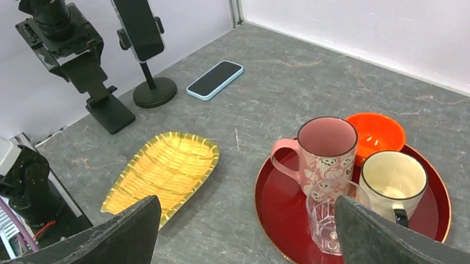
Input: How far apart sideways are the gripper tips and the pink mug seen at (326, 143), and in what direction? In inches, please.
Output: Right by 4.6 in.
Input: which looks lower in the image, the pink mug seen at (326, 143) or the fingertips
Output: The fingertips.
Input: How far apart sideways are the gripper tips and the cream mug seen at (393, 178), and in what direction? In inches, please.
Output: Right by 8.9 in.
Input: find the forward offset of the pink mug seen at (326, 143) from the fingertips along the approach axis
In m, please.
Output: About 0.244 m.
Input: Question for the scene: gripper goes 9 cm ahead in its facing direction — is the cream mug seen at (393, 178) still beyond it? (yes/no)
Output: Yes.
